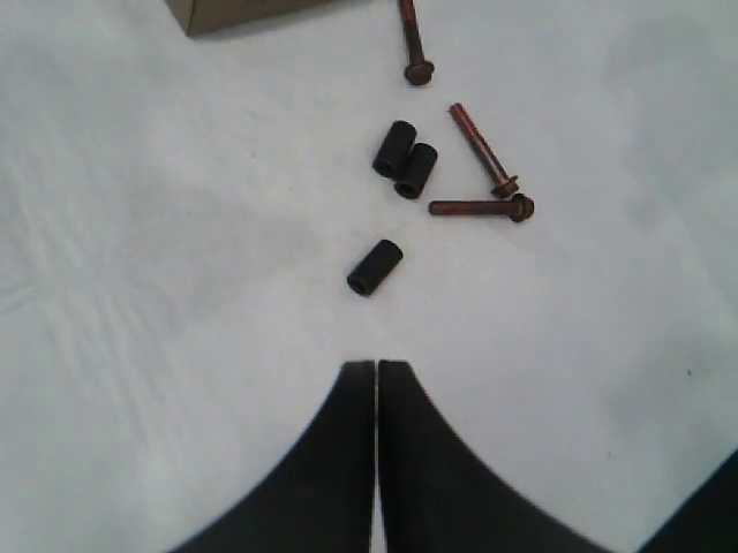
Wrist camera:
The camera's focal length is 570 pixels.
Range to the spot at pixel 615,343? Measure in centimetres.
40.6 centimetres
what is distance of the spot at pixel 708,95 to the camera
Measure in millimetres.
520 millimetres
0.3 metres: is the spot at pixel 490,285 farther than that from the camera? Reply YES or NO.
YES
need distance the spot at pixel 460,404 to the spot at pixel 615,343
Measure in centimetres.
13.5 centimetres
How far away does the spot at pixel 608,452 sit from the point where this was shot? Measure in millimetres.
379 millimetres
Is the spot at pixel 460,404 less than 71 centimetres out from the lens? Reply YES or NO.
YES
